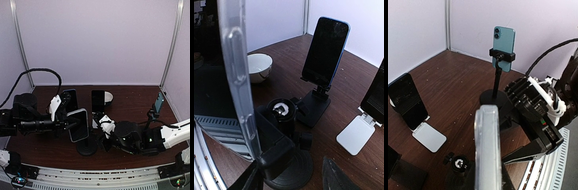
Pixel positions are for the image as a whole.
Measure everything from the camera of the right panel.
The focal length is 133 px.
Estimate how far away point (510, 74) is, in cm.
69.5
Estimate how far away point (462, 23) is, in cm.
76.0
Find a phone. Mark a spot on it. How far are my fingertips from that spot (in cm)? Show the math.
Where the fingertips would meet: pixel (487, 167), depth ≈ 9.3 cm
Phone: pixel (489, 152), depth ≈ 5.4 cm
Forward = object depth − fingertip depth = 5.4 − 9.3 = -3.9 cm
Right of the fingertips ≈ 0.0 cm
Down from the fingertips ≈ -3.0 cm
Total distance = √(forward² + right² + down²) = √((-3.9)² + 0.0² + (-3.0)²) = 4.9 cm
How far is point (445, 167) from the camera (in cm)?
32.9
